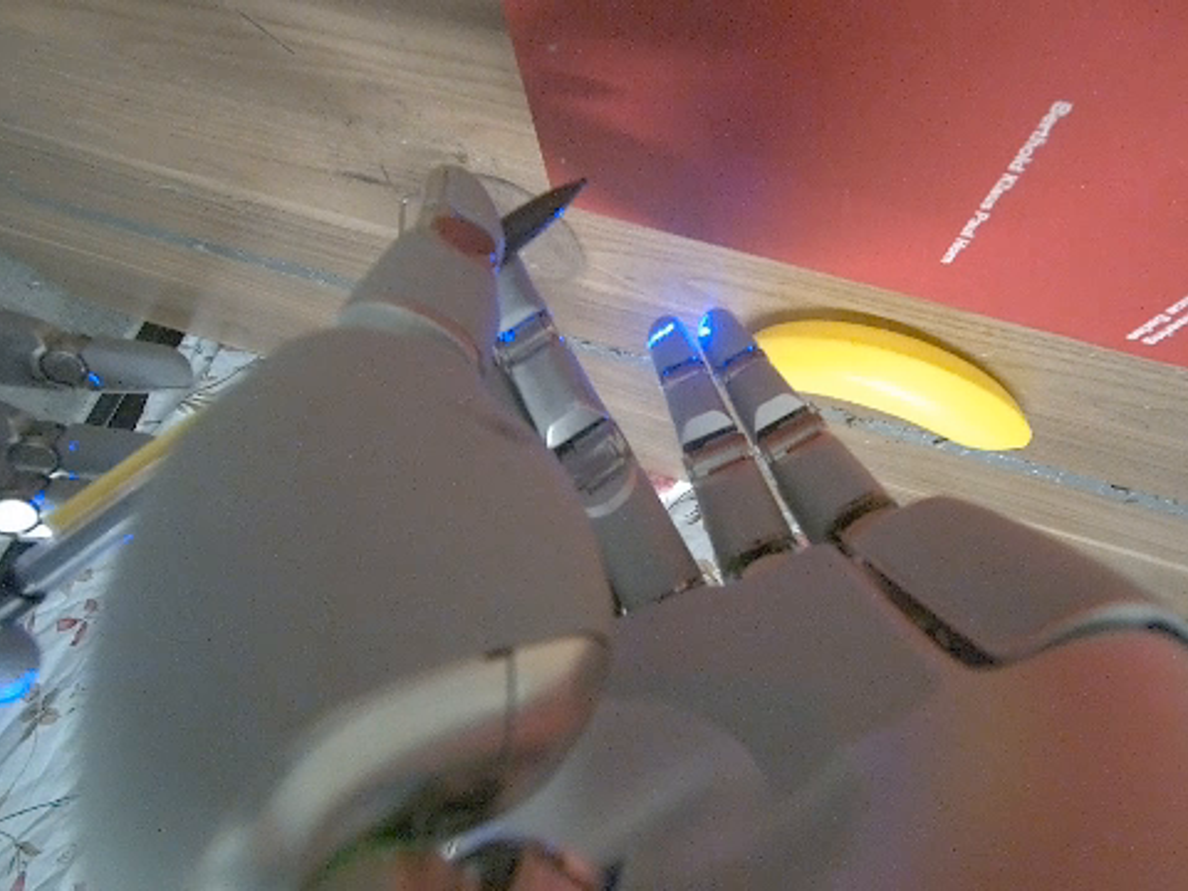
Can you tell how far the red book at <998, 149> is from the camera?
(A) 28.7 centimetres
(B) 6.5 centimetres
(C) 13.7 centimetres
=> C
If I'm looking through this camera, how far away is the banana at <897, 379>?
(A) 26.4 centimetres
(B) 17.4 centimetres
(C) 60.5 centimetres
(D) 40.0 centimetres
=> A
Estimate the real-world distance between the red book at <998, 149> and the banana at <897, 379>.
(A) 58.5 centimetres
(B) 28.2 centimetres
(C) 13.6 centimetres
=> C
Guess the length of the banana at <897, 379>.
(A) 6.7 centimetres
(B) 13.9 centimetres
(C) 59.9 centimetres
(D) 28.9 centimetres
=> B
